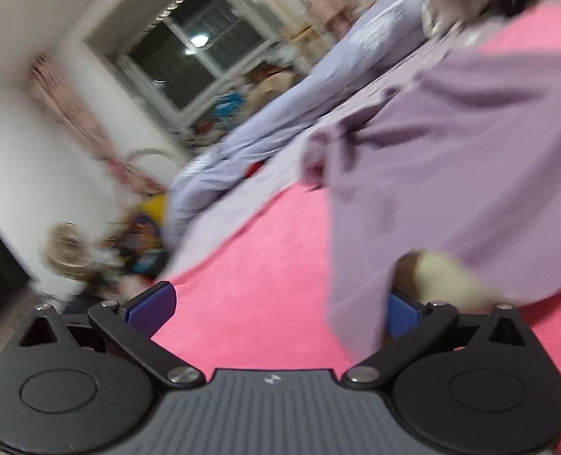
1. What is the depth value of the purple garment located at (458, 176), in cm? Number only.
21.3
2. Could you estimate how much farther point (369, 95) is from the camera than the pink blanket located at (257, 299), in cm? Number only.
50.8
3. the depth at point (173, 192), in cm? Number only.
115.2
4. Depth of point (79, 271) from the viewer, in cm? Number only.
126.4
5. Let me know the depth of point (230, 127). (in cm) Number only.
290.8
